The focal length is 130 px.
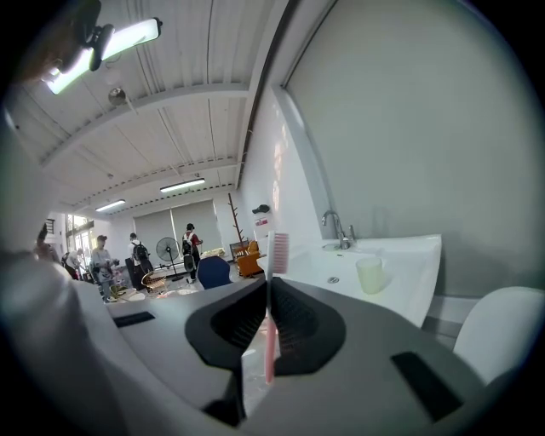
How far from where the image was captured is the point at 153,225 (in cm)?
369.1

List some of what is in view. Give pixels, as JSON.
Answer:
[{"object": "pink toothbrush", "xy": [270, 327]}]

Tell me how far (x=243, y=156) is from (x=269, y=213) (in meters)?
1.855

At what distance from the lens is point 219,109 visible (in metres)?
1.588

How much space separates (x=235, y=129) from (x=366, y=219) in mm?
2582

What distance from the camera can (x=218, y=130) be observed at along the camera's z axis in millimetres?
2045

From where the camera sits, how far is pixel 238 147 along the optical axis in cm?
251.0

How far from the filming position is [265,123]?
153.6 centimetres

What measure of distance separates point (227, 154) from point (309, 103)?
248.2cm

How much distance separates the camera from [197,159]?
2709mm

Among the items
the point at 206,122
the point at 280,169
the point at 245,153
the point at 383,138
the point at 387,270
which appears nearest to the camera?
the point at 387,270

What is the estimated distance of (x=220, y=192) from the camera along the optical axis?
442.9cm

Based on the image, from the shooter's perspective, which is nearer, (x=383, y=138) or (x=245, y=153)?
(x=383, y=138)

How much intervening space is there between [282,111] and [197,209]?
428.3cm

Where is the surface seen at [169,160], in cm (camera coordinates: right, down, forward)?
(-234.3, -124.4, 230.6)

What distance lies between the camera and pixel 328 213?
720mm

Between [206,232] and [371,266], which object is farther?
[206,232]

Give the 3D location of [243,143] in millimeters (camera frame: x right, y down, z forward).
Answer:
(-605, -1460, 2370)
